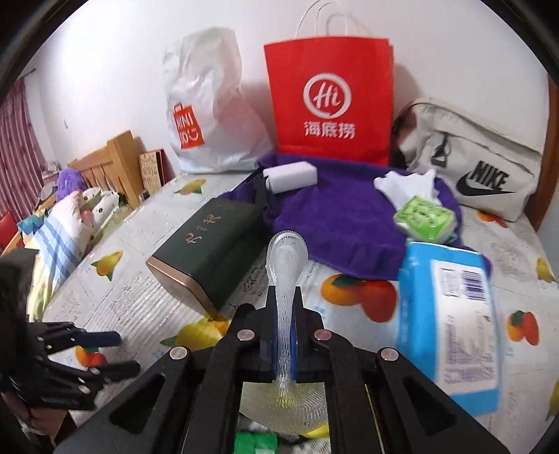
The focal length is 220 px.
Question: how far away is the white Miniso bag from the camera in this shot
Not visible? Then just say 'N/A'.
Answer: approx. 33.6 centimeters

Question: From where the camera is, is pixel (183, 213) the more distant one compared to the green tissue pack? True or false? Not visible? Then just say 'N/A'.
Answer: true

Question: From where this photo was taken, how far away is the dark green box? Not visible? Then just say 'N/A'.
Answer: approx. 19.0 centimeters

